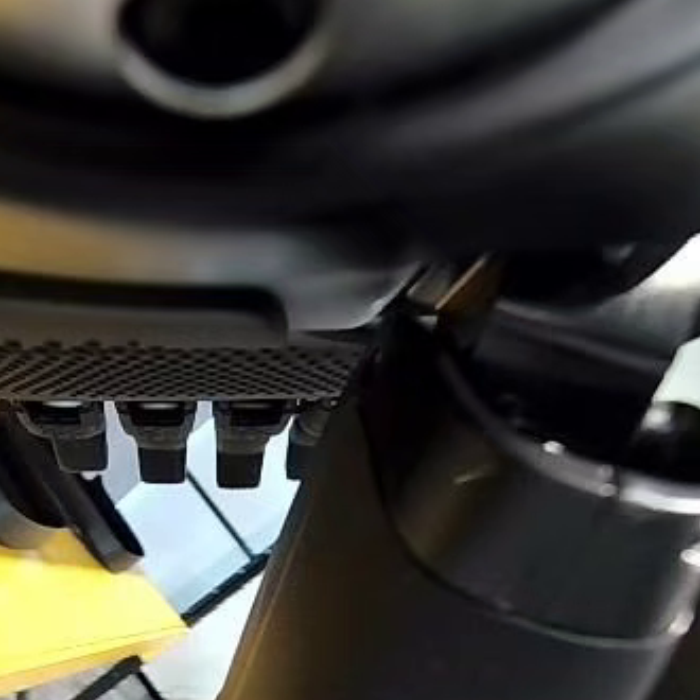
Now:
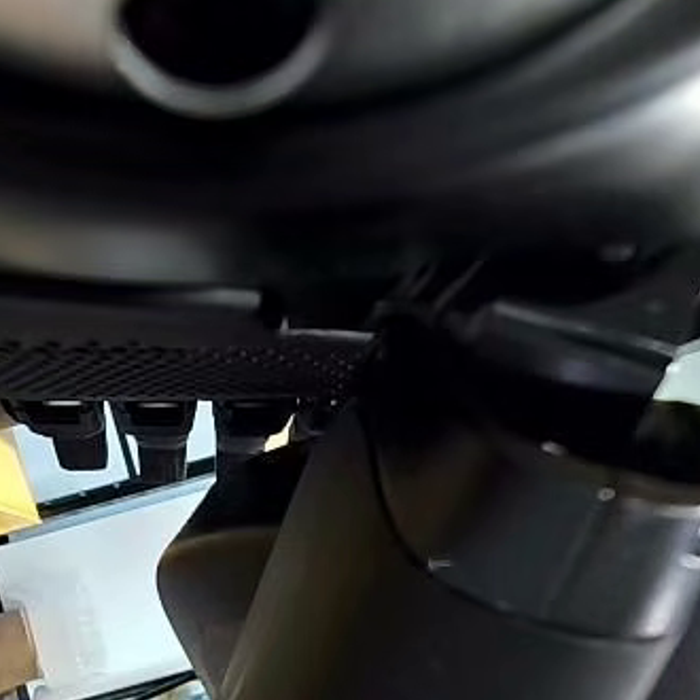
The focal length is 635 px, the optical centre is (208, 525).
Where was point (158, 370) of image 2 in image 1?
on the gripper
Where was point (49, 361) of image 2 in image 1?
on the gripper
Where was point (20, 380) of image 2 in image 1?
on the gripper
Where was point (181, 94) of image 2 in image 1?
on the gripper
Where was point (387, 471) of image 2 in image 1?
on the gripper
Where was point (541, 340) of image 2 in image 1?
on the gripper
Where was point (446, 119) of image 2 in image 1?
on the gripper
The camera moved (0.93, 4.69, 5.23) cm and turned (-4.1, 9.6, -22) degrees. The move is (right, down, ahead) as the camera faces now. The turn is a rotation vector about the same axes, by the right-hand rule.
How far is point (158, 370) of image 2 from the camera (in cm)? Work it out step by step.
Match in image 1: it moves with the camera, so can't triangulate
Estimated depth: about 7.9 cm
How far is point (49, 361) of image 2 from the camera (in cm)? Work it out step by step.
Match in image 1: it moves with the camera, so can't triangulate
Estimated depth: about 7.7 cm
